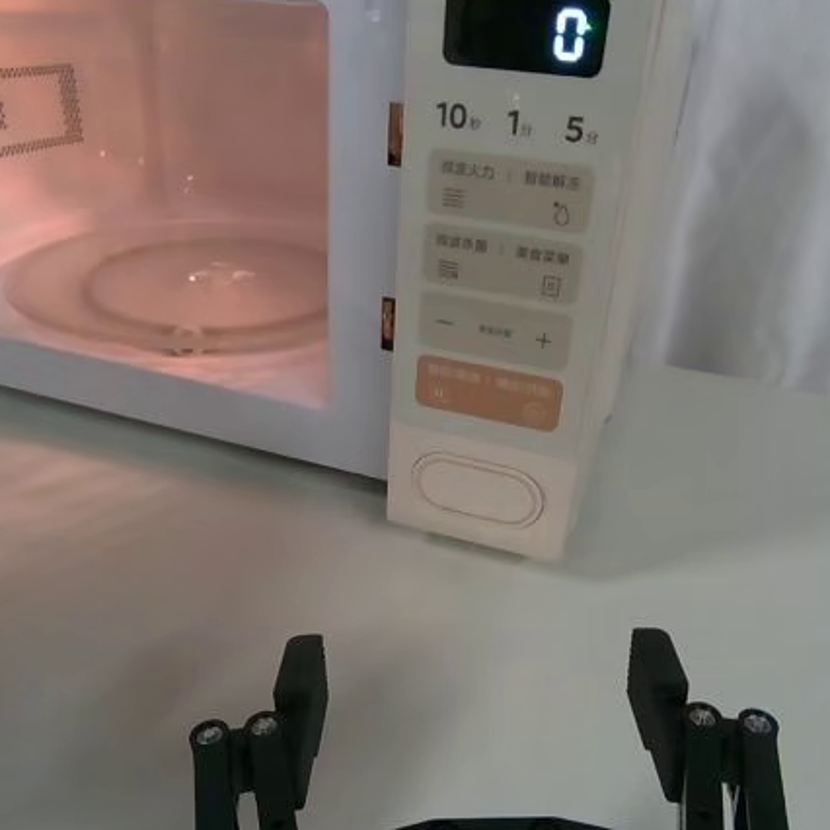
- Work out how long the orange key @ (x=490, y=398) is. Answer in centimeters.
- 5.7 centimetres
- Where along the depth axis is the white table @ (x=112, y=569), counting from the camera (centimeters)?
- 32.5 centimetres
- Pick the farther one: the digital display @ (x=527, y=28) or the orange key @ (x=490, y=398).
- the orange key
